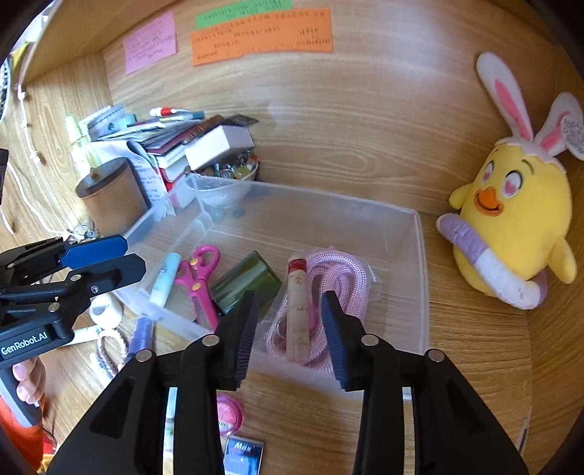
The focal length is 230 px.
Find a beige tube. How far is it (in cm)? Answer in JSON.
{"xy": [298, 314], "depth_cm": 15.1}
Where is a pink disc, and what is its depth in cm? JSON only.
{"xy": [230, 413], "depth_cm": 12.8}
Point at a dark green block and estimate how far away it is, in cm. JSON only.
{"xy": [245, 281], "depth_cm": 17.2}
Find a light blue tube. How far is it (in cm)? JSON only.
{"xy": [166, 278], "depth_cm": 20.1}
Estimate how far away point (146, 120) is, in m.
0.334
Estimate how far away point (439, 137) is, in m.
0.215
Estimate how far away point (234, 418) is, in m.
0.126
